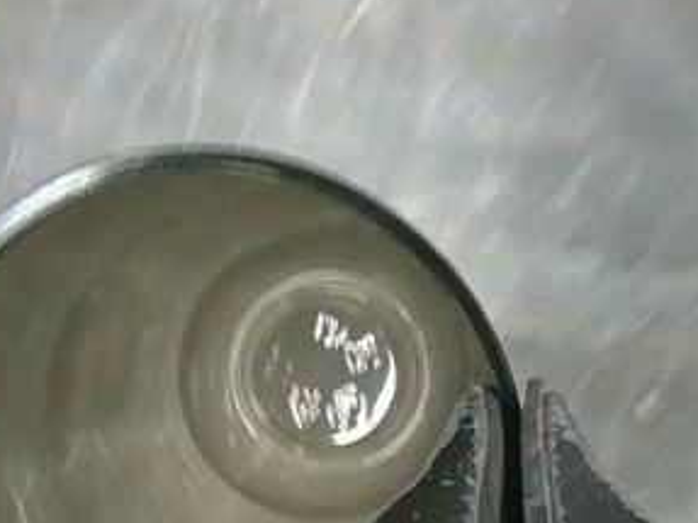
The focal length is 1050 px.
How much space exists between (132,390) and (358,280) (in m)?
0.041

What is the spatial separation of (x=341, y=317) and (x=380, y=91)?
18.1cm

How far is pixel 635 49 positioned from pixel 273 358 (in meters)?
0.196

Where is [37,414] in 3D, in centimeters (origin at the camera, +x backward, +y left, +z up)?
(-16.9, 4.6, -2.4)

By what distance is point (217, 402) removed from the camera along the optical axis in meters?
0.192

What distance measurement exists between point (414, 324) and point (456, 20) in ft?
0.639

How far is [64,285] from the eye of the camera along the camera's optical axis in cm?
16.5

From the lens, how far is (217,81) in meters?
0.371

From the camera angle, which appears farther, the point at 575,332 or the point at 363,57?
the point at 363,57

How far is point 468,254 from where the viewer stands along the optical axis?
339mm

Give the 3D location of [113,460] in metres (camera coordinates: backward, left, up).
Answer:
(-0.181, 0.038, -0.033)

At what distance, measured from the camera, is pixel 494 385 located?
14.4 cm

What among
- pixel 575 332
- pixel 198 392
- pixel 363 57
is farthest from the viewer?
pixel 363 57

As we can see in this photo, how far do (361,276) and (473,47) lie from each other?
185 millimetres

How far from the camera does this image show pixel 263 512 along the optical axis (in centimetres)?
19.2

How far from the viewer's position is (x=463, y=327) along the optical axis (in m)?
0.158

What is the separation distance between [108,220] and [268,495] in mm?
62

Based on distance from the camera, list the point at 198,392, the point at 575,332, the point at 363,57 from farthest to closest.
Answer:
1. the point at 363,57
2. the point at 575,332
3. the point at 198,392

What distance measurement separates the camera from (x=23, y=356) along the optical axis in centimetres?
16.5

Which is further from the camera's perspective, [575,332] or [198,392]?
[575,332]

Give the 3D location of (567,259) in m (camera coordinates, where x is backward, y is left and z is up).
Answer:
(-0.330, -0.070, 0.001)

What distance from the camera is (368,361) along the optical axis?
0.186 meters
